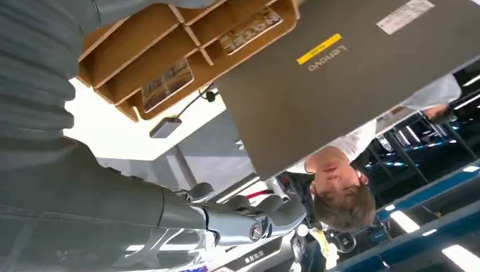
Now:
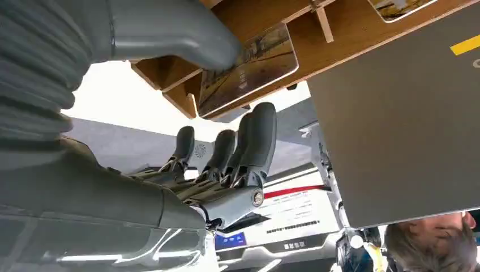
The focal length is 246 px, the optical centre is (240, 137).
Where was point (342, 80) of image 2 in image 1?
[241, 87]
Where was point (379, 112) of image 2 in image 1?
[266, 104]
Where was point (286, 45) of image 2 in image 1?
[187, 69]
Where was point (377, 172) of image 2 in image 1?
[271, 142]
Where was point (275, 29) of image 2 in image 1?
[180, 61]
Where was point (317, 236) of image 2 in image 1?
[273, 241]
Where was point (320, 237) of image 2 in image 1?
[276, 241]
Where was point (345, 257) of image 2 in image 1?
[300, 253]
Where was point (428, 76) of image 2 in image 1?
[289, 77]
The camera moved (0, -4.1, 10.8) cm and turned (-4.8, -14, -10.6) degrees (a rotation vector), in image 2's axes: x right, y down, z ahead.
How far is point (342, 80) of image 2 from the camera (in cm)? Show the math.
Match in image 1: (241, 87)
Lens distortion: small
With the camera's turn undone = (241, 87) rotated by (4.8, 14, 10.6) degrees = (315, 70)
Shift in x = 315 - 342 = -27 px
Pixels from centre = 315 - 240 = 75 px
Depth = (focal length × move right - pixels from centre × move ahead) / shift = (246 × 0 - 75 × 10.8) / (-27) = (0 - 810) / (-27) = -810 / (-27) = 30.0 cm
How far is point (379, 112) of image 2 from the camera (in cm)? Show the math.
Match in image 1: (266, 104)
Lens distortion: small
With the camera's turn undone = (266, 104) rotated by (4.8, 14, 10.6) degrees = (339, 92)
Shift in x = 339 - 379 = -40 px
Pixels from centre = 339 - 240 = 99 px
Depth = (focal length × move right - pixels from centre × move ahead) / shift = (246 × 0 - 99 × 10.8) / (-40) = (0 - 1069.2) / (-40) = -1069.2 / (-40) = 26.7 cm
